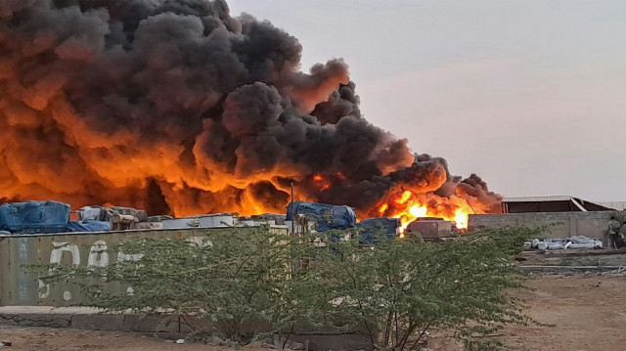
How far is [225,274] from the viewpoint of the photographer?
34.9 feet

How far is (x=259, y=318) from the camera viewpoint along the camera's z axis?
10211 millimetres

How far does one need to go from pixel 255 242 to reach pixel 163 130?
26878mm

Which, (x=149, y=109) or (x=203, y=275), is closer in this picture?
(x=203, y=275)

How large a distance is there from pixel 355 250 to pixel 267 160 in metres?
24.1

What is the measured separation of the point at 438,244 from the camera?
10.2 m

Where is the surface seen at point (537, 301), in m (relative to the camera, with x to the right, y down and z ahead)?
(5.09, 2.86, 16.94)

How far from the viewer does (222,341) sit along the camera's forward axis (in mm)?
10227

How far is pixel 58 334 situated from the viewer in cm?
1091

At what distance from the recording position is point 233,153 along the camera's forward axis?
117 feet

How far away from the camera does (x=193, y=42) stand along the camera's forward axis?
3756cm

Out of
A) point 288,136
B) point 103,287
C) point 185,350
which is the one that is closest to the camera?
point 185,350

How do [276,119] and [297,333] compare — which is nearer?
[297,333]

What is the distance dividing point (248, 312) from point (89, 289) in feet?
11.0

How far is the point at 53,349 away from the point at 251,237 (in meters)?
3.03

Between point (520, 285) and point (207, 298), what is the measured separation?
4249 mm

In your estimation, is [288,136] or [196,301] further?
[288,136]

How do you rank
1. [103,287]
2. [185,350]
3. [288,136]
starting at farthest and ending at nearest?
1. [288,136]
2. [103,287]
3. [185,350]

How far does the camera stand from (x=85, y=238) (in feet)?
42.1

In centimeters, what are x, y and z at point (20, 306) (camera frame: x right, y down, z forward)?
(-508, 227, 1295)

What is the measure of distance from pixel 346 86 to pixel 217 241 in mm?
35298

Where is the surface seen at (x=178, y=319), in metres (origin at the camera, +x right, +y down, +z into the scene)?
(-2.00, 2.13, 11.09)

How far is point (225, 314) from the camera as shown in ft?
33.0
